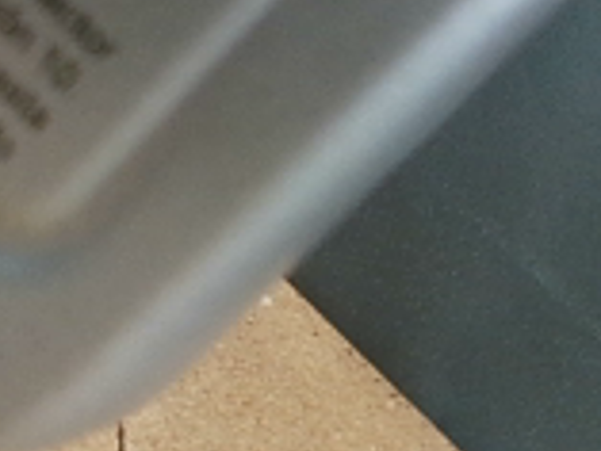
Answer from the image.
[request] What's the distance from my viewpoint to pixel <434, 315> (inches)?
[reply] 17.5 inches
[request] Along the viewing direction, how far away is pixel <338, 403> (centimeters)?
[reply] 38.0 centimeters
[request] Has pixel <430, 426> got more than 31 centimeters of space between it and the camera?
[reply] yes
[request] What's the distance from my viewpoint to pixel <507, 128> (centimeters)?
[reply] 42.1 centimeters
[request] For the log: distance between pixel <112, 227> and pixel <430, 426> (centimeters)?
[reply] 39.9 centimeters
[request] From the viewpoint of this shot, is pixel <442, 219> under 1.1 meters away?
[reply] yes
